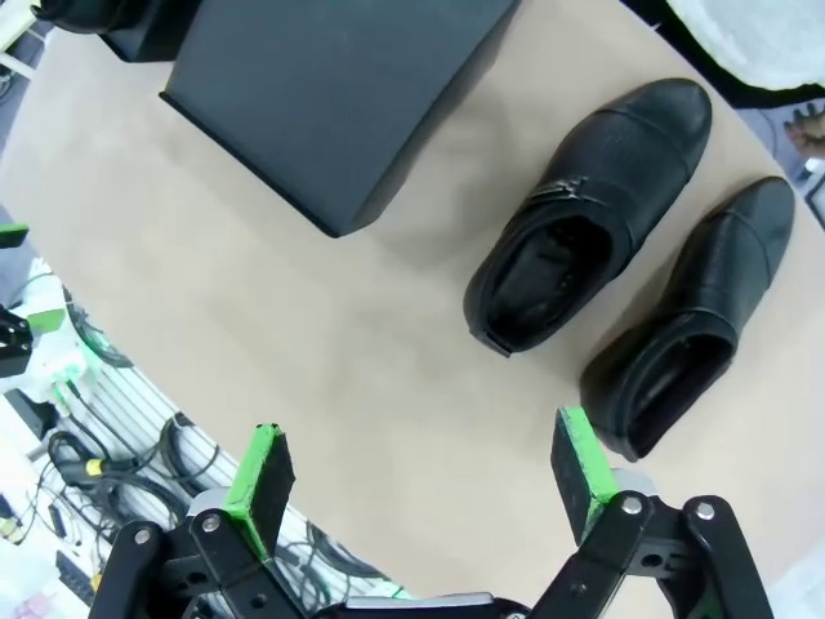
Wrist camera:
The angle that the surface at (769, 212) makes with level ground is 11 deg.
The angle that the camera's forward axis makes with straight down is 17 deg.
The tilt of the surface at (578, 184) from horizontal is 59 deg.
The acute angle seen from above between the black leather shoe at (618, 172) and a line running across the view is 45 deg.
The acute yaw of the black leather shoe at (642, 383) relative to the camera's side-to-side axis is 48 deg.
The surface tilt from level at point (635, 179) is 33 deg.
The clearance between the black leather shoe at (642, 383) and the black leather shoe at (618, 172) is 0.040 metres.
